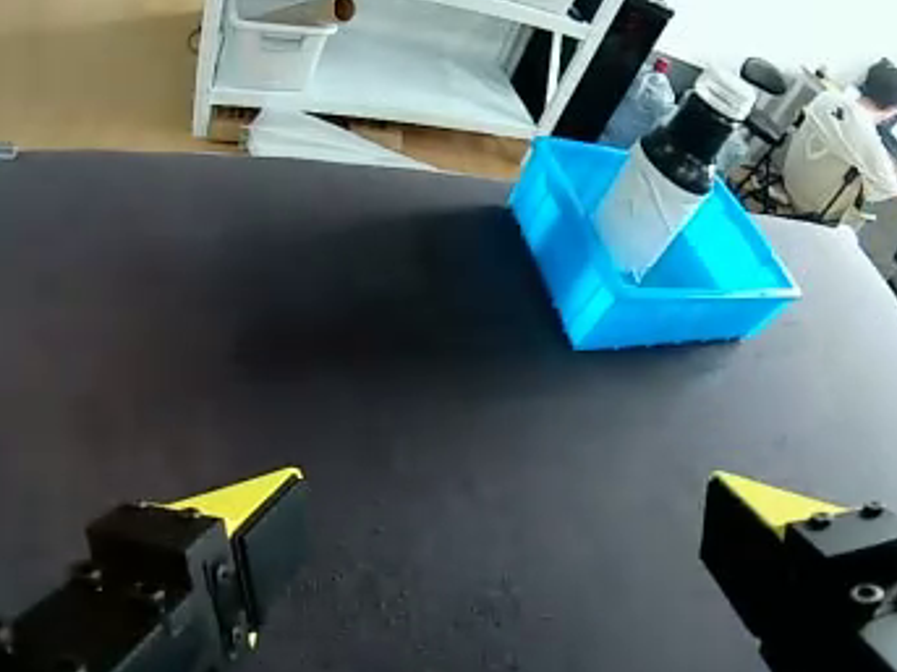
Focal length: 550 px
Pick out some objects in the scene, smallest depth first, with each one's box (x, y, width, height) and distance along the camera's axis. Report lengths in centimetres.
white bottle: [594, 71, 162, 209]; 36.3 cm
blue plastic bin: [510, 136, 290, 214]; 52.4 cm
white storage bin: [217, 8, 120, 84]; 133.3 cm
white metal shelf: [212, 29, 324, 110]; 163.3 cm
clear plastic bottle: [599, 58, 78, 91]; 199.4 cm

